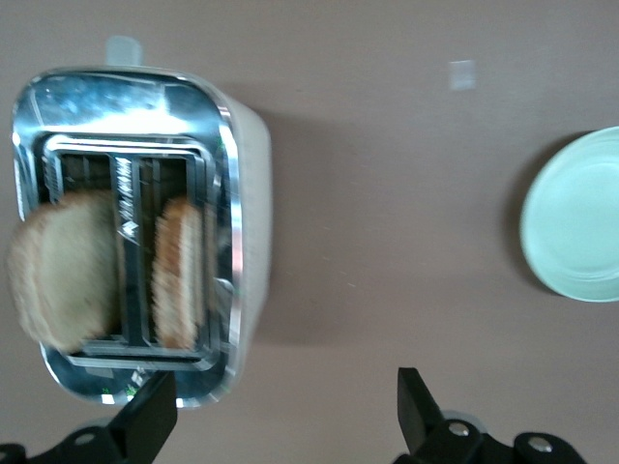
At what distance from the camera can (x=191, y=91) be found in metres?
0.235

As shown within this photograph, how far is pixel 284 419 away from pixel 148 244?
34.3 cm

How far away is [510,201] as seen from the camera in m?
0.430

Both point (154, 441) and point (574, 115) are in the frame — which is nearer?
point (154, 441)

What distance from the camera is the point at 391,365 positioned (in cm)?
47.9

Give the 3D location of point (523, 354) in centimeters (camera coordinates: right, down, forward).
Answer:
(26.9, 15.1, 47.4)

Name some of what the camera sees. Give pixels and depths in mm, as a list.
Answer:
- pale mint-green plate (579, 217): 426 mm

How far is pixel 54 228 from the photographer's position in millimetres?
225

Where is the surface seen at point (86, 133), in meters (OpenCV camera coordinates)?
(-0.145, -0.066, 0.238)

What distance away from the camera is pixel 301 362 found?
47.9 cm

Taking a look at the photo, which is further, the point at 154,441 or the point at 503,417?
the point at 503,417

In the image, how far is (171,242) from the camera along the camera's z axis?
0.228m

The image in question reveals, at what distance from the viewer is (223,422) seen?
0.500 meters

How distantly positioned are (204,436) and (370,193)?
392mm

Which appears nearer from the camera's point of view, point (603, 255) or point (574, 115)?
point (574, 115)

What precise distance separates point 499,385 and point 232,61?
1.675ft

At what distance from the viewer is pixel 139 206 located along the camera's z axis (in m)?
0.254

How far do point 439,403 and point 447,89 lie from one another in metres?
0.390
